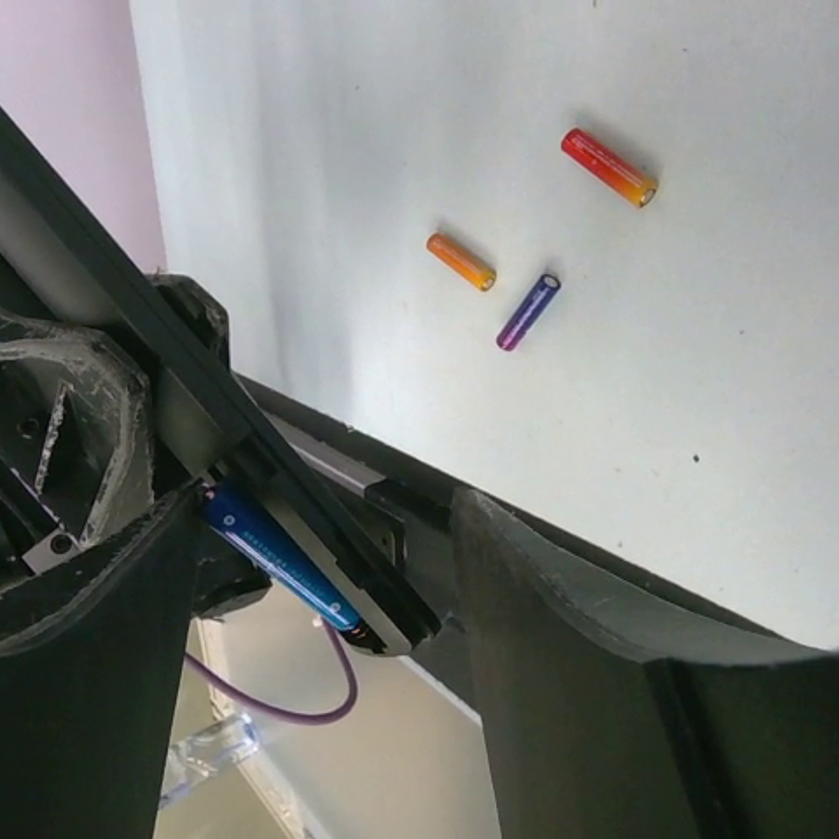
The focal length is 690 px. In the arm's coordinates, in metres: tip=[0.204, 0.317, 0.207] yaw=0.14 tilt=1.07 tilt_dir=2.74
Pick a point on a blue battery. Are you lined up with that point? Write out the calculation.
Blue battery: at (236, 516)
Going straight down, the gripper lands at: (325, 501)
Offset right in the picture ≈ -0.008 m
Offset up in the picture ≈ -0.002 m
Picture right, in the arm's axes = (cos(yaw), sin(yaw)) = (cos(0.14), sin(0.14)) = (0.990, 0.140)
Picture up, in the arm's axes = (-sin(yaw), cos(yaw)) = (-0.140, 0.990)
Move = offset right × picture right + offset up × picture up = -0.008 × (0.990, 0.140) + (-0.002) × (-0.140, 0.990) = (-0.008, -0.003) m
Goal = tip + move = (0.204, 0.317) + (-0.008, -0.003) = (0.196, 0.314) m
Length of the move = √((-0.008)² + (-0.003)²) = 0.009 m
Lined up (within 0.02 m)? 0.009 < 0.02, so yes
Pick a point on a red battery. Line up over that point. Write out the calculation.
Red battery: at (581, 147)
Going straight down, the gripper lands at: (325, 501)
Offset right in the picture ≈ -0.083 m, after correcting for the viewing angle (in raw pixels, the point is right of the landing spot)
Offset up in the picture ≈ 0.066 m
Picture right, in the arm's axes = (cos(yaw), sin(yaw)) = (cos(0.14), sin(0.14)) = (0.990, 0.140)
Picture up, in the arm's axes = (-sin(yaw), cos(yaw)) = (-0.140, 0.990)
Move = offset right × picture right + offset up × picture up = -0.083 × (0.990, 0.140) + 0.066 × (-0.140, 0.990) = (-0.091, 0.054) m
Goal = tip + move = (0.204, 0.317) + (-0.091, 0.054) = (0.113, 0.371) m
Length of the move = √((-0.091)² + 0.054²) = 0.106 m
Lined up to begin with (within 0.02 m)? 0.106 ≥ 0.02, so no
